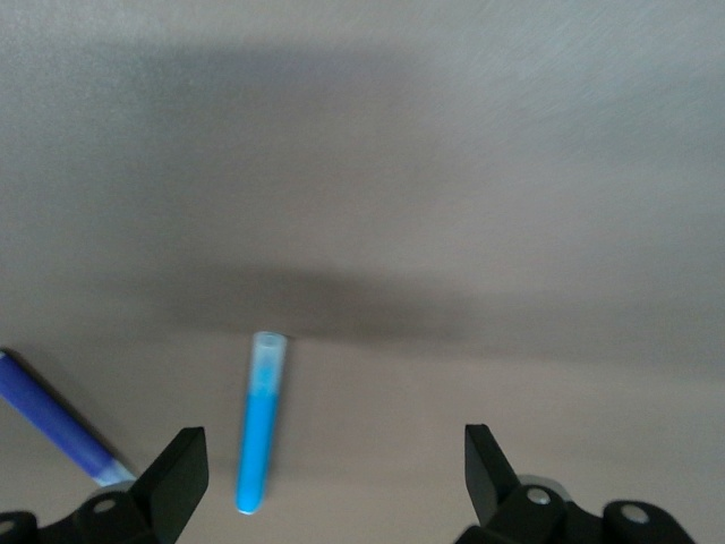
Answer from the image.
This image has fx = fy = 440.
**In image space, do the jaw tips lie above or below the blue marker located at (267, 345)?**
below

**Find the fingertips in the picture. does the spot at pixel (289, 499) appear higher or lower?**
lower

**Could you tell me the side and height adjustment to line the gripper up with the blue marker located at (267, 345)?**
1.6 inches left / 0.5 inches up

